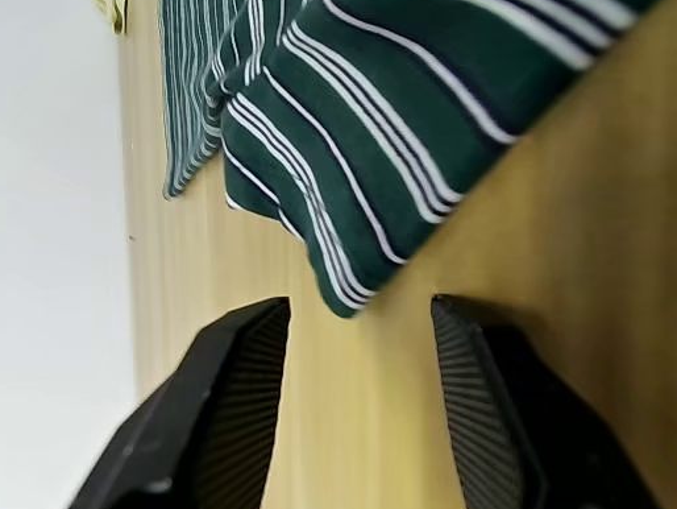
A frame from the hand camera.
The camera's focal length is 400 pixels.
Operator: How far from the camera would you say pixel (557, 131) is? Measure in cm.
Robot: 7.6cm.
Operator: How far from the camera would you say pixel (336, 256) is? Measure in cm.
Robot: 11.9cm.
Operator: How far from the camera would you say pixel (17, 404) is? Measure in cm.
Robot: 60.0cm.
